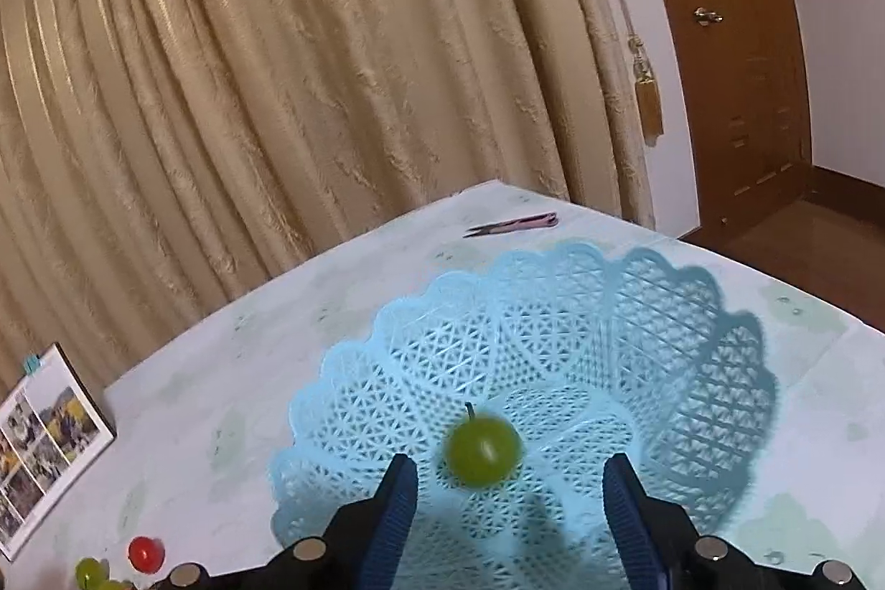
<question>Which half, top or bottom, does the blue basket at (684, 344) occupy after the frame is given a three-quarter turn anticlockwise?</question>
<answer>bottom</answer>
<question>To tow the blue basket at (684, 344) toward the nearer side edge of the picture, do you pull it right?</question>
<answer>yes</answer>
